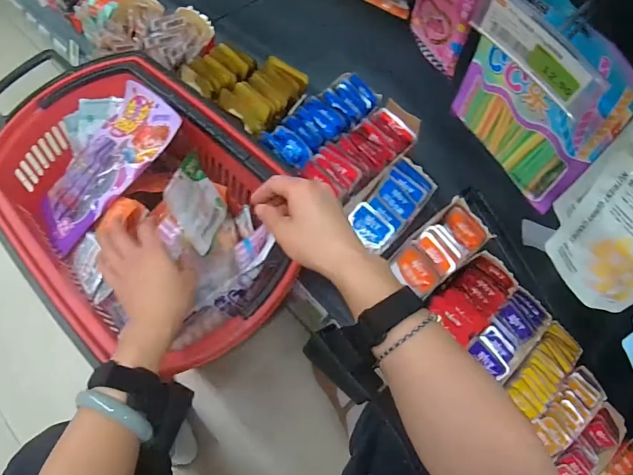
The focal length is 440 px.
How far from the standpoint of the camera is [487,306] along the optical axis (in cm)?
56.2

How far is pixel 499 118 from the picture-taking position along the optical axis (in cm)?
46.8

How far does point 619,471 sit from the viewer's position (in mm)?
499

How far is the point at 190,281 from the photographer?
407mm

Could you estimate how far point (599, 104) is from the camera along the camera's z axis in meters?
0.347

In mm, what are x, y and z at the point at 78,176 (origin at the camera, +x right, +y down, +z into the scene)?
(-347, -98, 579)

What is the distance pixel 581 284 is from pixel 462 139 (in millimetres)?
410

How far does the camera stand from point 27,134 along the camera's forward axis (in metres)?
0.546

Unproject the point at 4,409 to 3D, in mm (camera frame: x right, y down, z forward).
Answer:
(-610, 336, 661)

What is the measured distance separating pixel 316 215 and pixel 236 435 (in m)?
0.510

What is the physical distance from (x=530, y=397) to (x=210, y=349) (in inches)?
17.02

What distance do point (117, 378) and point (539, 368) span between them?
1.741 ft

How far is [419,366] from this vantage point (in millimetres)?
310

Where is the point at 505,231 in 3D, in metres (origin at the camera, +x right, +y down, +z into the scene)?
(0.345, -0.017, 0.746)

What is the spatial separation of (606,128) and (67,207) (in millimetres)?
692

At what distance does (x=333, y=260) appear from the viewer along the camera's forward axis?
354 millimetres

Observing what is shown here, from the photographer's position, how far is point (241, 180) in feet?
1.948
